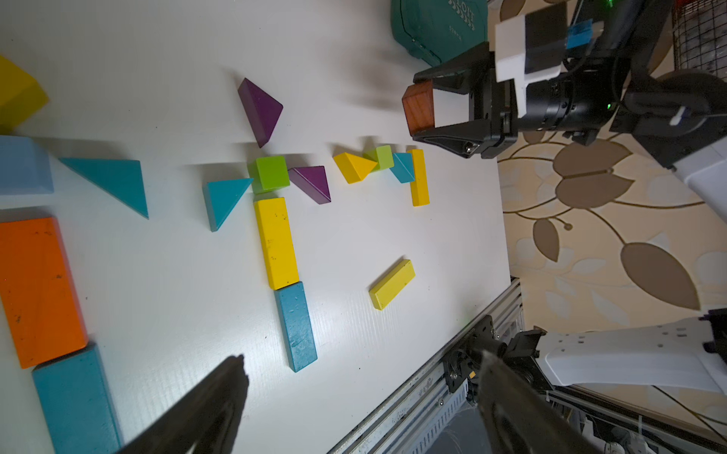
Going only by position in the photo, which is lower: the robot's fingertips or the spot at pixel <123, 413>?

the spot at pixel <123, 413>

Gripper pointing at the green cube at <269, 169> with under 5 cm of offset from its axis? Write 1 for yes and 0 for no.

0

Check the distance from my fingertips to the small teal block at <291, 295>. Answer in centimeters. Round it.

20 cm

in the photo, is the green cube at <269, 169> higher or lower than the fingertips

higher

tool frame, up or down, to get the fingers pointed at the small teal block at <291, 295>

down

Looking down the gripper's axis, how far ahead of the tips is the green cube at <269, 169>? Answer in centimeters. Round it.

19 cm

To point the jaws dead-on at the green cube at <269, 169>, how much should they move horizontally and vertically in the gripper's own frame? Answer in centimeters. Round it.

9 cm left and 2 cm up

